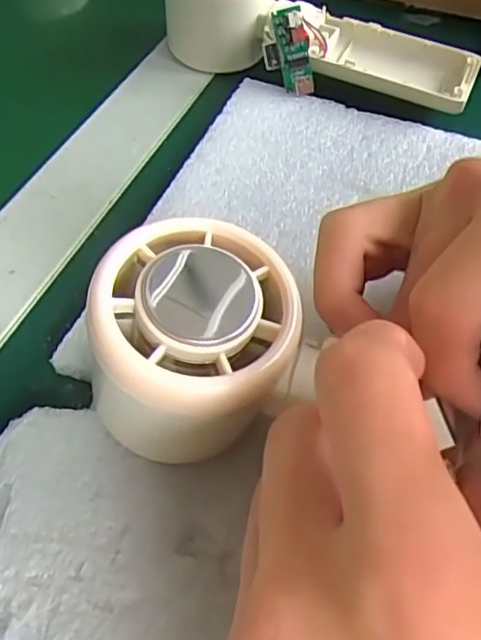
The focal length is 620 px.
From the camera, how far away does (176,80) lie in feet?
1.05

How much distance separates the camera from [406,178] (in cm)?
26.3

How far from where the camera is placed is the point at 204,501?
18.8cm

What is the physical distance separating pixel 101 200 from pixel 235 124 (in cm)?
7.2

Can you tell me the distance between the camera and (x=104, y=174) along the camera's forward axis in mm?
277

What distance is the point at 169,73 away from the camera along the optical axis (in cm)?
32.3

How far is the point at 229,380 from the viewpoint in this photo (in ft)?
0.50

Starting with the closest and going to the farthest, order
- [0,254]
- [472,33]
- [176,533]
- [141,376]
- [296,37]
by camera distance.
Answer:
[141,376] → [176,533] → [0,254] → [296,37] → [472,33]

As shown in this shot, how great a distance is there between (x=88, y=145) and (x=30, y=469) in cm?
15.6

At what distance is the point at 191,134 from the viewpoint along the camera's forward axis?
11.81 inches

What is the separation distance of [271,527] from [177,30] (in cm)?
27.6

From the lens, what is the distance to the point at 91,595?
0.17 metres

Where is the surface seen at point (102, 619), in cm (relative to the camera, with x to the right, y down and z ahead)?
(-3.6, 7.8, 17.1)

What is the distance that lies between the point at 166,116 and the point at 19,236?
0.10 m

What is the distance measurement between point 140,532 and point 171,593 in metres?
0.02

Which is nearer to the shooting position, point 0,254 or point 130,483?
point 130,483

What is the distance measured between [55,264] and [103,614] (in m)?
0.13

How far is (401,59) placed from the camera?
0.31 meters

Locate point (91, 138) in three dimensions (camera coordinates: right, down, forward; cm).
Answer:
(-7.0, -8.6, 28.5)

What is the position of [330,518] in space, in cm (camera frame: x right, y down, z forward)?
(1.7, 3.6, 11.6)

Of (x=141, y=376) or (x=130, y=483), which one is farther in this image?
(x=130, y=483)

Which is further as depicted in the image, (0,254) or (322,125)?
(322,125)

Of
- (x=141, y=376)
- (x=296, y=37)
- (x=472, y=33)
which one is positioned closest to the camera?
(x=141, y=376)
